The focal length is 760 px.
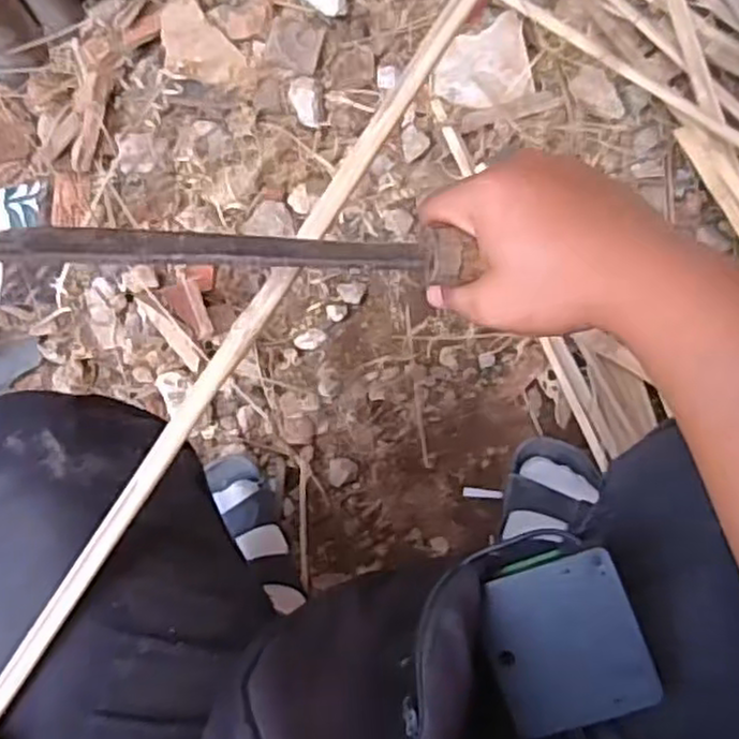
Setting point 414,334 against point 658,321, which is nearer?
point 658,321

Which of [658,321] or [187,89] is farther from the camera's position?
[187,89]

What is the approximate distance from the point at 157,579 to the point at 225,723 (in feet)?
0.28

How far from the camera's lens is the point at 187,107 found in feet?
2.77

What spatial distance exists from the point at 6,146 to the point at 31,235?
1.889ft

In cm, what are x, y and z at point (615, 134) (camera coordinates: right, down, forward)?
(27.0, -25.5, 84.8)

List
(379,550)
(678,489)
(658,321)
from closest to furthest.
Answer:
(658,321)
(678,489)
(379,550)

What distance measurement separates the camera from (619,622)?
344 millimetres

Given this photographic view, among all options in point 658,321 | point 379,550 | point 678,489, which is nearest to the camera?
point 658,321

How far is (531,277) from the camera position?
36.0 cm

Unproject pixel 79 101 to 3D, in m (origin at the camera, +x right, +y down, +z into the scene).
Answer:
(-0.316, -0.290, 0.852)

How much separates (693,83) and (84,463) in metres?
0.72

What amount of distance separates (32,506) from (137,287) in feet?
1.51

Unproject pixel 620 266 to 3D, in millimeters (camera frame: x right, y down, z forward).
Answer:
(110, -44, 335)

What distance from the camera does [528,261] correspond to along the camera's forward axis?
360 mm

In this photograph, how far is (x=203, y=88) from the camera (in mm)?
839

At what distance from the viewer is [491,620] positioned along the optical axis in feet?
1.19

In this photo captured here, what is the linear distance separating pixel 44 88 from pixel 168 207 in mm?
185

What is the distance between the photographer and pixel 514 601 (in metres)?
0.36

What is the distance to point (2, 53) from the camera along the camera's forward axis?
0.84 meters

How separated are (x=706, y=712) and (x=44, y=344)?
2.422 ft

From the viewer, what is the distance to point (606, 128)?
0.85 meters
